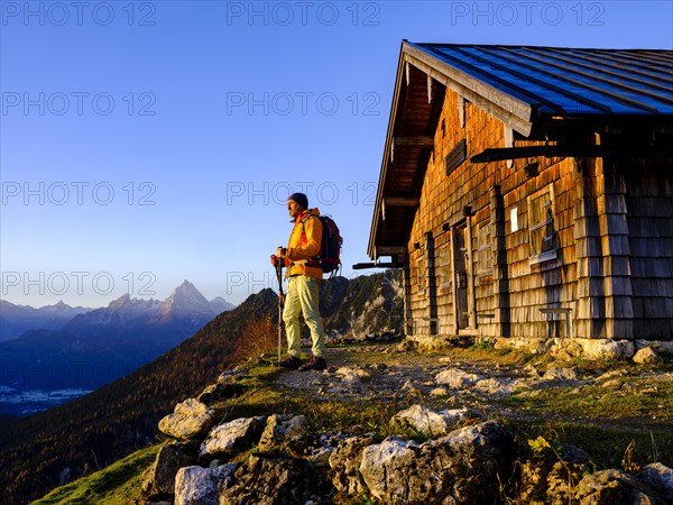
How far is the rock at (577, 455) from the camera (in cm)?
287.5
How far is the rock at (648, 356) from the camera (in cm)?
698.8
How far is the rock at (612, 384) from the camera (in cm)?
568.0
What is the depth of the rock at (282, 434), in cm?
379.1
